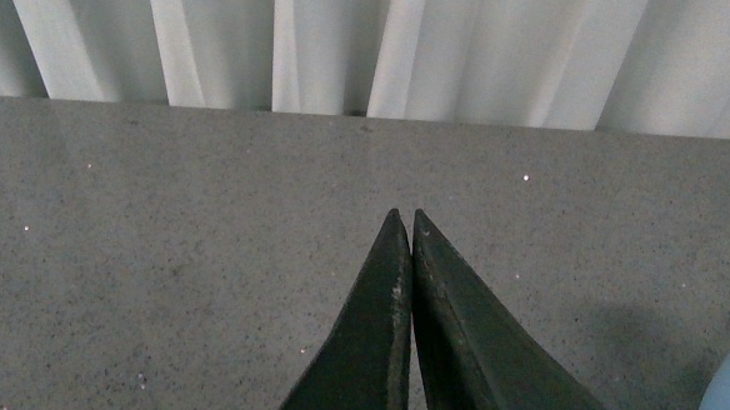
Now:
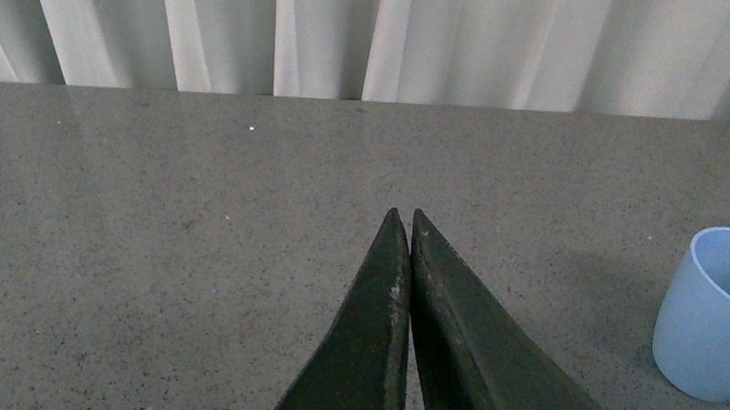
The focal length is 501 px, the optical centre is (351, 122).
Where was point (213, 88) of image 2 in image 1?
[207, 102]
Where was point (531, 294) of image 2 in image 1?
[556, 357]
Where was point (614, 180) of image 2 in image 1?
[642, 213]
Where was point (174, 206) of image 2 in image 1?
[162, 247]
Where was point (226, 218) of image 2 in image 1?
[219, 262]
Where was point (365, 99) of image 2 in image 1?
[371, 115]
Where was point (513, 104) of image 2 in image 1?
[530, 121]
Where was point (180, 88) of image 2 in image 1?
[172, 102]
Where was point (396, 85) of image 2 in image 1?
[405, 100]
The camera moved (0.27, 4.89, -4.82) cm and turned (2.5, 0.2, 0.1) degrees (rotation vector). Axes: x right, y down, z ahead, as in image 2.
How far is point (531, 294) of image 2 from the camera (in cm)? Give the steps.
Match in image 1: (556, 357)
Lens distortion: small
Without the rotation = (556, 357) rotated by (-2.5, -0.2, -0.1) degrees = (559, 384)
Shift in y = 384 - 294 = 90 px
Pixels from centre = 384 - 122 = 262 px
Depth = (focal length · move down - pixels from centre · move ahead) / shift = (501 · 4.89 - 262 · (-4.82)) / 90 = (2449.89 - (-1262.84)) / 90 = 3712.73 / 90 = 41.3 cm
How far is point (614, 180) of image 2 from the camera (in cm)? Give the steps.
Match in image 1: (642, 213)
Lens distortion: small
Without the rotation = (642, 213) rotated by (-2.5, -0.2, -0.1) degrees = (642, 235)
Shift in y = 235 - 180 = 55 px
Pixels from centre = 235 - 122 = 113 px
Depth = (focal length · move down - pixels from centre · move ahead) / shift = (501 · 4.89 - 113 · (-4.82)) / 55 = (2449.89 - (-544.66)) / 55 = 2994.55 / 55 = 54.4 cm
